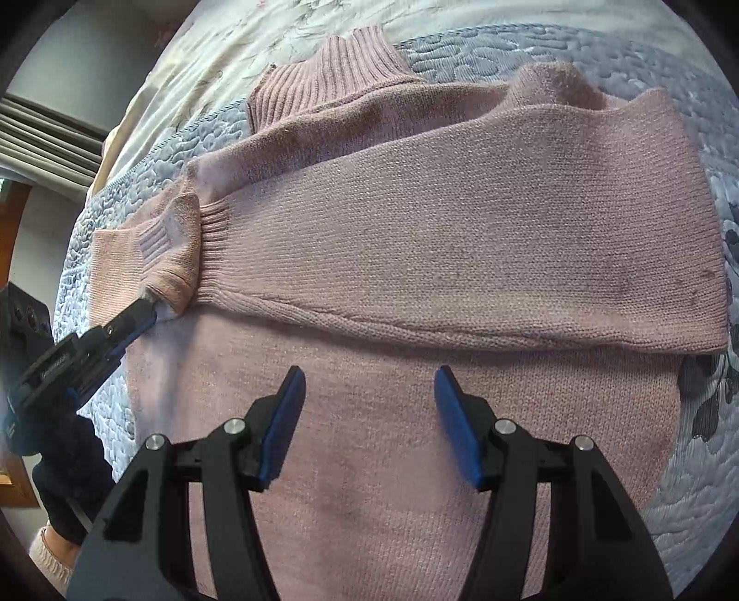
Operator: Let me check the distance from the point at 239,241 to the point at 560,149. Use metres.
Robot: They're about 0.228 metres apart.
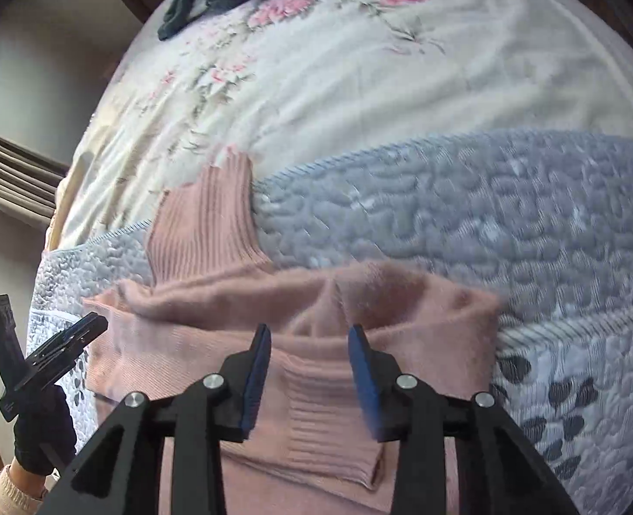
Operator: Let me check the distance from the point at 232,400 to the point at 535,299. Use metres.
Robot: They're about 0.187 metres apart.
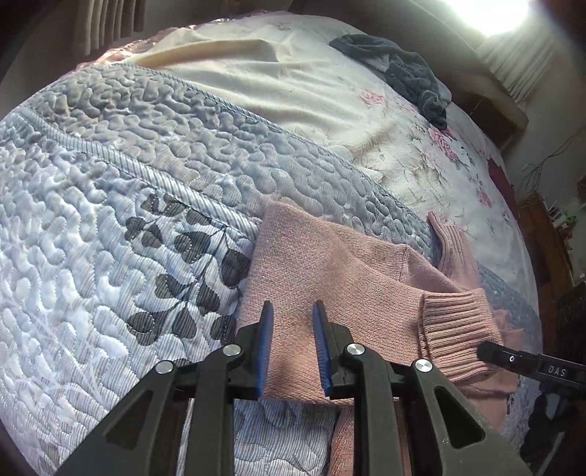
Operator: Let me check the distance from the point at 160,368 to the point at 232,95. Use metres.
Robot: They're about 0.326 metres apart.
